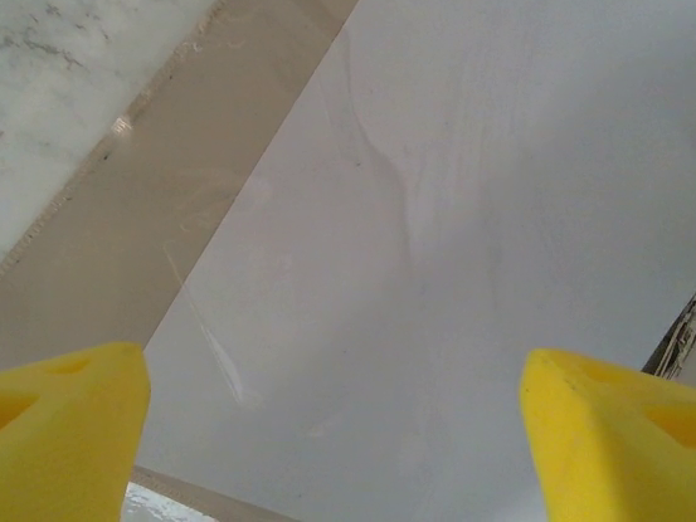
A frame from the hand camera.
(1) Suppose a hand presses on the camera-view left side of the marble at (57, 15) and shoves it sideways; will the marble go toward the gripper or away from the gripper?
Solution: toward the gripper
(2) If the camera panned left, would the marble's distance from the centre of the view grow?
Solution: no
